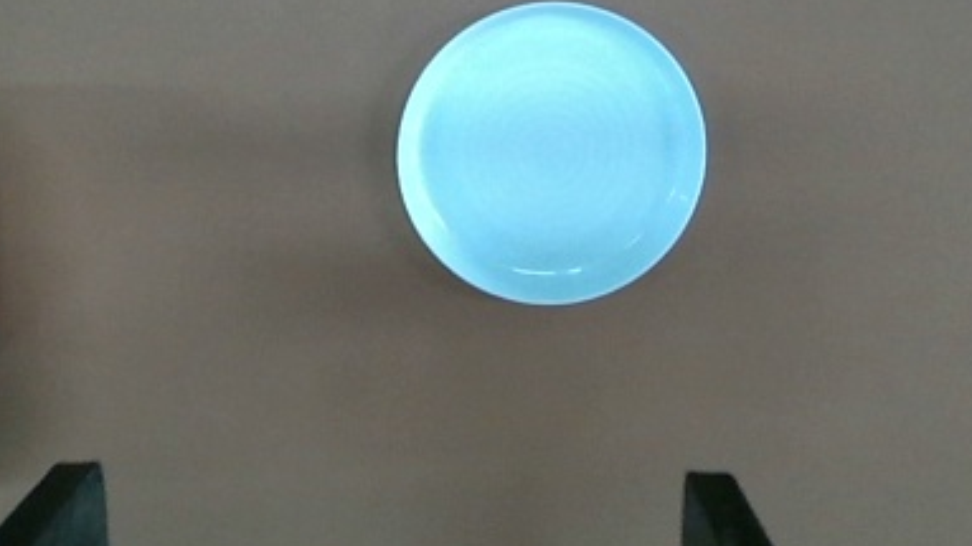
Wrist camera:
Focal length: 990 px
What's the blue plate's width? about 7.2 inches
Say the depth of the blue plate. about 23.6 inches
